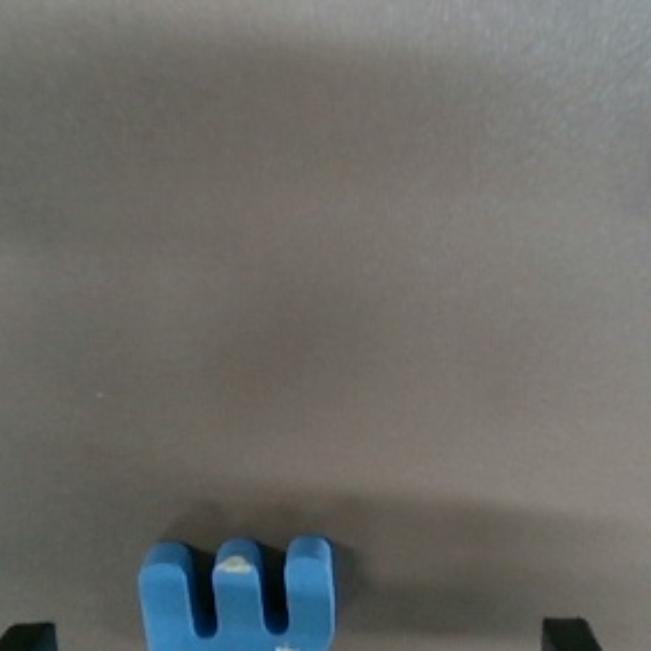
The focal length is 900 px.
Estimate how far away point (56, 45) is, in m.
0.148
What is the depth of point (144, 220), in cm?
15.6
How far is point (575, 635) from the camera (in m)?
0.140
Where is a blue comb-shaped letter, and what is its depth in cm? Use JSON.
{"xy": [248, 626], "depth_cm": 16.9}
